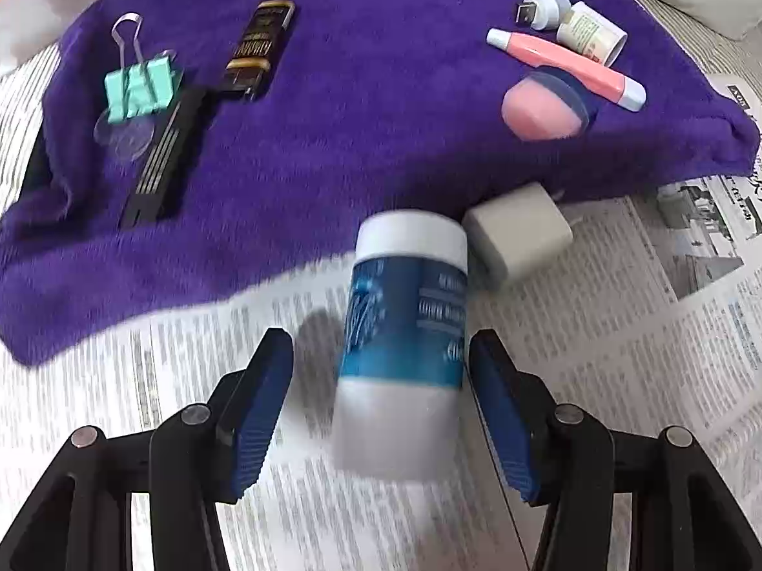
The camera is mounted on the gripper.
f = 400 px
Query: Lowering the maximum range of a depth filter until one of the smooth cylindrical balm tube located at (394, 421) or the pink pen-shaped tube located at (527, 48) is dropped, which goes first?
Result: the pink pen-shaped tube
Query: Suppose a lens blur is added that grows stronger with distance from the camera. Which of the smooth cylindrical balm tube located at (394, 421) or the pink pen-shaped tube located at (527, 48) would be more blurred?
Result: the pink pen-shaped tube
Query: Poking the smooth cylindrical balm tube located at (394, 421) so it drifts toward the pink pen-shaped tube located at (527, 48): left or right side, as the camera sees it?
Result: left
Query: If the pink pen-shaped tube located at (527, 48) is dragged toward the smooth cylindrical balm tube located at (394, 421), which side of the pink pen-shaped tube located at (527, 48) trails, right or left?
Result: right
